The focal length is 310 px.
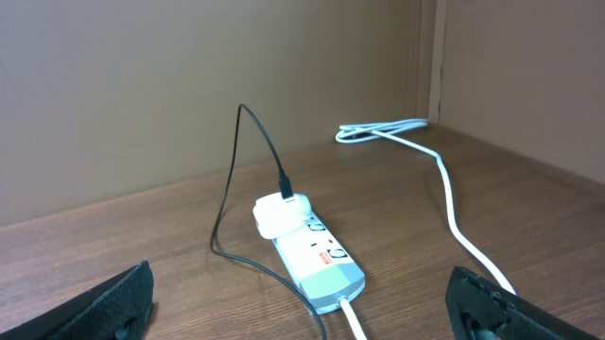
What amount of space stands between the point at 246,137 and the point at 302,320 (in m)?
0.399

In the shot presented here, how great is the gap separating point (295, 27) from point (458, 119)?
0.382 meters

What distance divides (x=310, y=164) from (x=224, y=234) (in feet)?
0.745

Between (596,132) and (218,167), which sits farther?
(218,167)

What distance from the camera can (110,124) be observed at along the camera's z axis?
527 millimetres

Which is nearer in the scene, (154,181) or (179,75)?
(179,75)

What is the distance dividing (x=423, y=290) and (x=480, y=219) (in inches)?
5.74

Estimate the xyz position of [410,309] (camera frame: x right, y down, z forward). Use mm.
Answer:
(105, 132, 286)

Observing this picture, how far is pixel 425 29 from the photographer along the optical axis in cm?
64.2

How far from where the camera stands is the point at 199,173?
61.2cm

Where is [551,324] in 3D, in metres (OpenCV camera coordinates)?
(0.050, 0.031, 0.060)

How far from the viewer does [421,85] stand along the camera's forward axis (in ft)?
2.272

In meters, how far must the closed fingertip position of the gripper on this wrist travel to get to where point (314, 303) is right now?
0.214

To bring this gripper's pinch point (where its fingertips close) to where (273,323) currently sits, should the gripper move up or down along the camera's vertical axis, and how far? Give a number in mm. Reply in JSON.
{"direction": "down", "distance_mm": 113}

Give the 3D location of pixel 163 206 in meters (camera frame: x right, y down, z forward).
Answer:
(-0.233, 0.064, 0.521)

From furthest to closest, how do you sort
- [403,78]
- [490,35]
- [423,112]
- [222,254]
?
[423,112] > [403,78] > [490,35] > [222,254]

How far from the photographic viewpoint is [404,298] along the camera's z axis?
0.973ft

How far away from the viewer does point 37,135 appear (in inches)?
19.67

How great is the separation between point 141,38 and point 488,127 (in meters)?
0.632

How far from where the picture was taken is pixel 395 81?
66.9 centimetres

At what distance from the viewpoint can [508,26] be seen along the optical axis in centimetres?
49.2

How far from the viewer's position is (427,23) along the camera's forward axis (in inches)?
25.09

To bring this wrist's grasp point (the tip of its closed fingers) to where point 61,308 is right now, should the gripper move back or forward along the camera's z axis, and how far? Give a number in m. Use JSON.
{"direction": "back", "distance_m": 0.030}

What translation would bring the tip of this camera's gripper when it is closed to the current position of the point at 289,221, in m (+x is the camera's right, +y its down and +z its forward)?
(-0.011, 0.027, 0.268)

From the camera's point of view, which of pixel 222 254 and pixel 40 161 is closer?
pixel 222 254

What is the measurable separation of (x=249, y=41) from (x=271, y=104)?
0.122 m

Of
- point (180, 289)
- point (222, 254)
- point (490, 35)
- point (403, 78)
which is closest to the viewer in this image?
point (180, 289)
